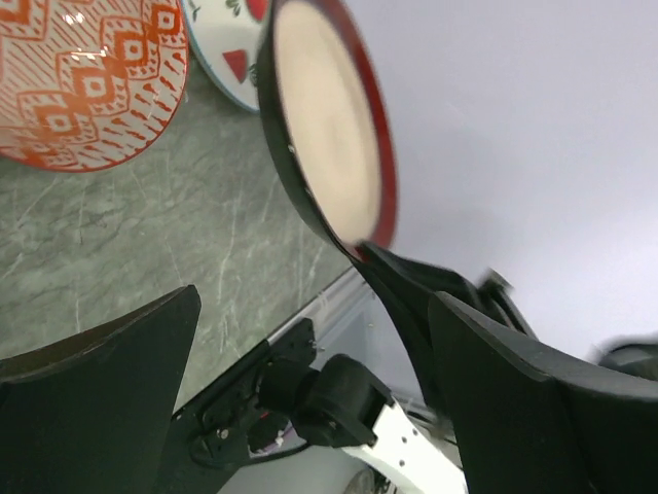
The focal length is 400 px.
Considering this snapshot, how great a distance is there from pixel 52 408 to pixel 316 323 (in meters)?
0.511

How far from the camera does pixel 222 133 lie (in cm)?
39.2

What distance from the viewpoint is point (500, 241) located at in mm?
568

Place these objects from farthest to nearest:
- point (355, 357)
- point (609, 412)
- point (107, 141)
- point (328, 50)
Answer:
point (355, 357), point (328, 50), point (107, 141), point (609, 412)

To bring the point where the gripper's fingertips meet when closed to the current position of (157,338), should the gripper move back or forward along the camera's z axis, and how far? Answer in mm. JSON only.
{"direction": "back", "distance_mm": 34}

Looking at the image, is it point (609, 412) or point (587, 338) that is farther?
point (587, 338)

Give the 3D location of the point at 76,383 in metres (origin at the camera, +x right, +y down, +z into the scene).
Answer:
(-0.050, 0.027, 0.079)

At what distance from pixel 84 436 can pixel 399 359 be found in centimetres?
71.8

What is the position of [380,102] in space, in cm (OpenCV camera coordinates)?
(4.7, -12.9, 35.3)

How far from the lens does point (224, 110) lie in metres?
0.392

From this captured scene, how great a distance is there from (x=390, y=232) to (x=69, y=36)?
24.4 cm

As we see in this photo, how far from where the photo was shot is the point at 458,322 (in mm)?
113

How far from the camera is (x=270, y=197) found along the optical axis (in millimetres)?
466

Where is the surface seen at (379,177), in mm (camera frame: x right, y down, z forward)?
(46, -63, 353)

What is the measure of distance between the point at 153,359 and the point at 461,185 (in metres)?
0.527

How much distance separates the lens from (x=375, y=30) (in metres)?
0.545

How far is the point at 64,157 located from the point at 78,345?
0.439ft

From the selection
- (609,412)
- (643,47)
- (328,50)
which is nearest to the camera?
(609,412)

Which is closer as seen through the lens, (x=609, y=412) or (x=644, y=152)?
(x=609, y=412)

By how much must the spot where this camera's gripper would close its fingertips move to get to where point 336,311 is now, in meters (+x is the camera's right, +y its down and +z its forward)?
(0.020, 0.078, 0.474)

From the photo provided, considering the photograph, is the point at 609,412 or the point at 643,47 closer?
the point at 609,412

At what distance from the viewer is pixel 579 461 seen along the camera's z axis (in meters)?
0.061

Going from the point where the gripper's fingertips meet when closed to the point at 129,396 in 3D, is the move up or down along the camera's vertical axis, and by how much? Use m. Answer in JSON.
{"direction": "down", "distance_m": 0.019}

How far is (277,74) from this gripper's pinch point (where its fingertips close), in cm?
12.4

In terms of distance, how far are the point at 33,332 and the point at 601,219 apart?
58.9cm

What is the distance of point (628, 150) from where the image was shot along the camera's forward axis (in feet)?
1.476

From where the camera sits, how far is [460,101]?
20.65 inches
